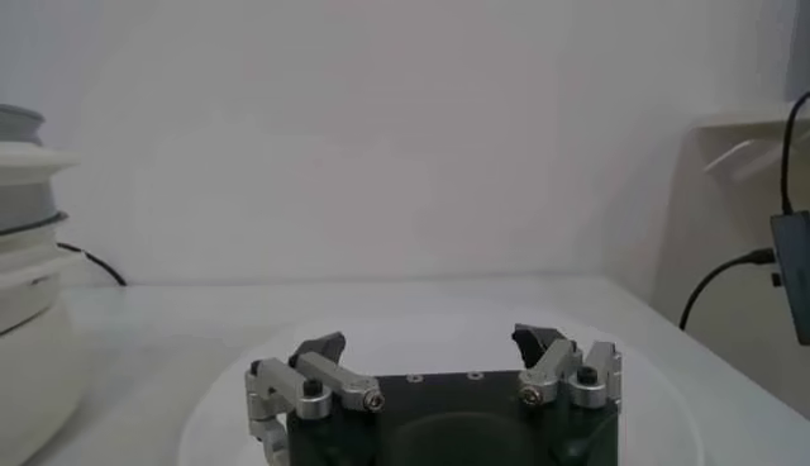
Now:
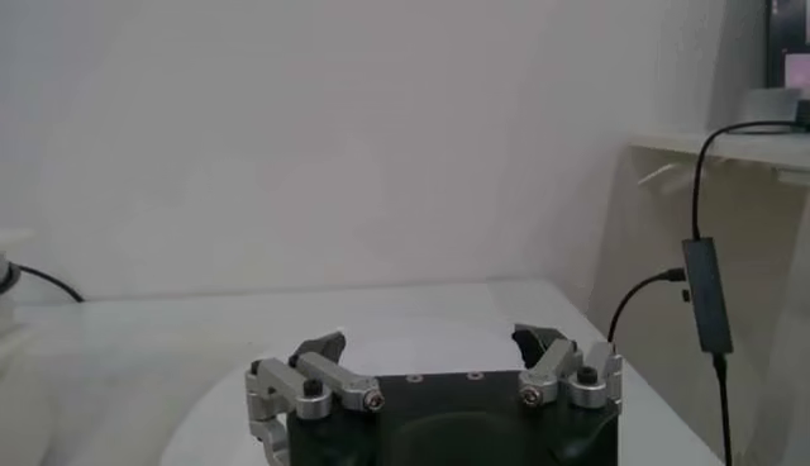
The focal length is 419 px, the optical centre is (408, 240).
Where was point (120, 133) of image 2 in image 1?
[171, 115]
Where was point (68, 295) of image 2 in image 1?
[113, 279]
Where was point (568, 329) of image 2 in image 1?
[634, 319]
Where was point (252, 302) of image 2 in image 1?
[290, 289]
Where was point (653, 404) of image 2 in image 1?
[749, 393]
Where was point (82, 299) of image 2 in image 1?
[125, 283]
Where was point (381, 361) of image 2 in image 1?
[428, 339]
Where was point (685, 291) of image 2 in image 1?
[775, 275]
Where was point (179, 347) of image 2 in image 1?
[215, 325]
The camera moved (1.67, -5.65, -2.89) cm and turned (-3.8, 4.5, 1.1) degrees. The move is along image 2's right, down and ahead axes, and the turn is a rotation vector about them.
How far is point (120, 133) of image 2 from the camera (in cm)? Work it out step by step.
Match in image 1: (171, 115)
Lens distortion: small
Without the rotation = (171, 115) rotated by (3.8, -4.5, -1.1) degrees = (116, 82)
Parallax in y = 82 - 133 = -51 px
Pixels from centre = 82 - 240 = -158 px
Depth = (focal length × move down - pixels from centre × move ahead) / parallax = (419 × (-5.65) - (-158) × (-2.89)) / (-51) = (-2367.35 - 456.62) / (-51) = -2823.97 / (-51) = 55.4 cm
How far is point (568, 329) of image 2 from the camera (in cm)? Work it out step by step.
Match in image 1: (634, 319)
Lens distortion: small
Without the rotation = (634, 319) rotated by (3.8, -4.5, -1.1) degrees = (592, 284)
Parallax in y = 284 - 329 = -45 px
Pixels from centre = 284 - 240 = 44 px
Depth = (focal length × move down - pixels from centre × move ahead) / parallax = (419 × (-5.65) - 44 × (-2.89)) / (-45) = (-2367.35 - (-127.16)) / (-45) = -2240.19 / (-45) = 49.8 cm
